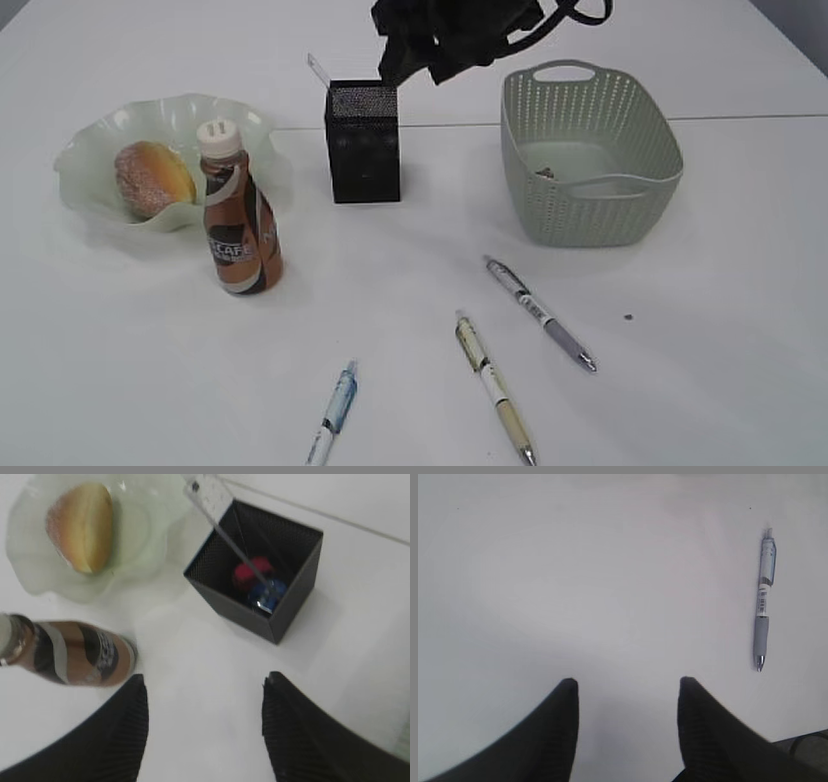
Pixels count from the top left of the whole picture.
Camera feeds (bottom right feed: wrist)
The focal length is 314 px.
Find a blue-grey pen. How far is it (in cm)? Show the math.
Position in the image: (764, 602)
Endpoints: (758, 671), (770, 528)
Apparent span = sqrt((770 - 758)^2 + (671 - 528)^2) = 144 px
Physical span: about 14.9 cm
Distance from the camera = focal length * physical span / apparent span = 314 * 14.9 / 144 = 32.5 cm
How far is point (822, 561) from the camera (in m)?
0.34
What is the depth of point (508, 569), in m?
0.29
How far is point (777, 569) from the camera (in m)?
0.33
